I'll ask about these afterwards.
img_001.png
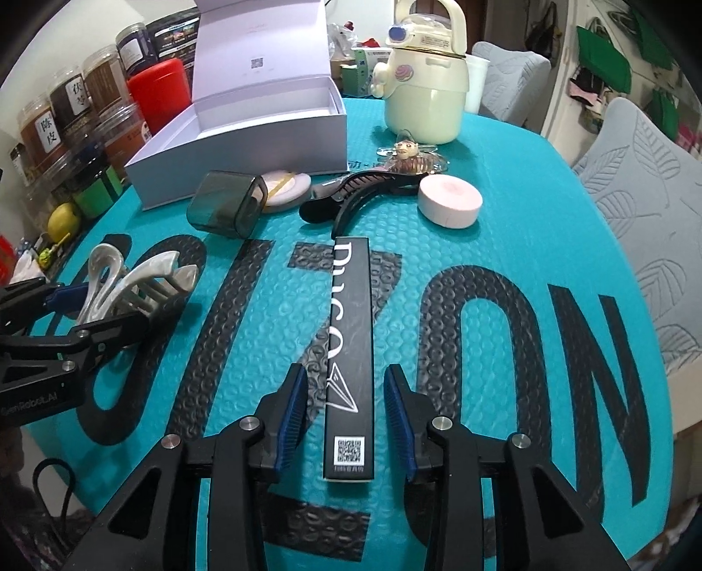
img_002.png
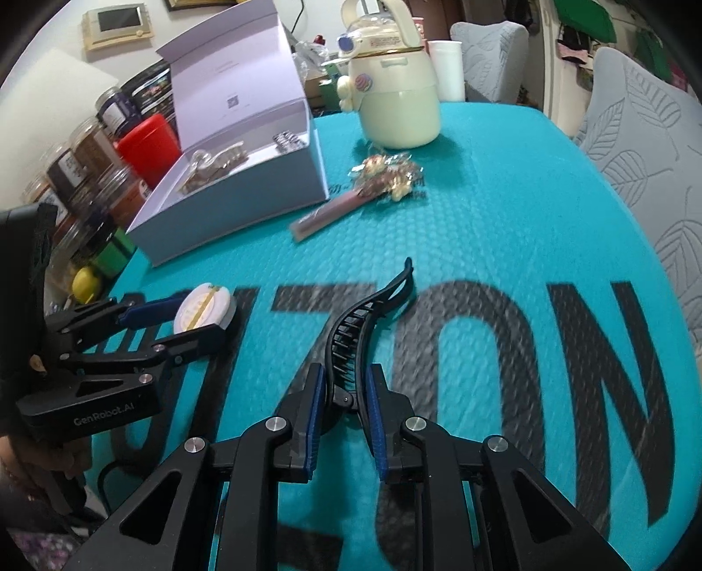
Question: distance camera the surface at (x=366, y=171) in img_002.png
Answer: It's 19.1 centimetres away.

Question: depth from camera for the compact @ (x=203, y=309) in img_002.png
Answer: 16.5 centimetres from the camera.

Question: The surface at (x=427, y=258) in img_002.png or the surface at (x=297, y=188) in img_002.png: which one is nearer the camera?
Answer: The surface at (x=427, y=258) in img_002.png.

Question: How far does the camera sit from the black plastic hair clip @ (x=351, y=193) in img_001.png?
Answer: The camera is 17.9 centimetres from the black plastic hair clip @ (x=351, y=193) in img_001.png.

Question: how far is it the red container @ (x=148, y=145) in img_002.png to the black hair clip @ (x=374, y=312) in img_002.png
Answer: I'd say 42.6 centimetres.

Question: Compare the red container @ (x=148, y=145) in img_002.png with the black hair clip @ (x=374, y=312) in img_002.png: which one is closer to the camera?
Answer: The black hair clip is the nearer one.

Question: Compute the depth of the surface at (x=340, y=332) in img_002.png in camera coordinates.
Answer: It's about 14.6 centimetres away.

